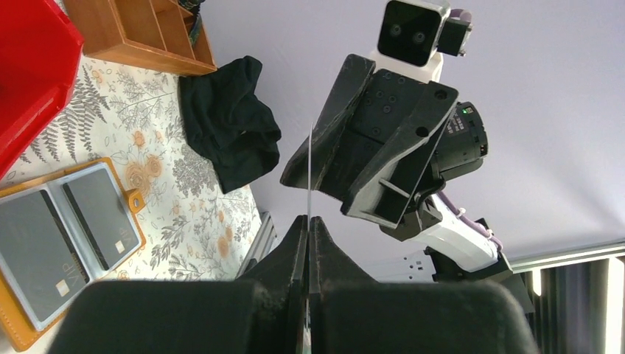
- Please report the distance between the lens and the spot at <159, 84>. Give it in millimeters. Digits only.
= 468
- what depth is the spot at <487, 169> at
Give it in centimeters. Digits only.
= 76.2
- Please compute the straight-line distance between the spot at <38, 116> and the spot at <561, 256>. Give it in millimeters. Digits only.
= 1066
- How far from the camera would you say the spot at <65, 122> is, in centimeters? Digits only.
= 29.2
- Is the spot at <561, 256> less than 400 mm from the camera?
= No.
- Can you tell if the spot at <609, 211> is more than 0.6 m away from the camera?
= Yes.
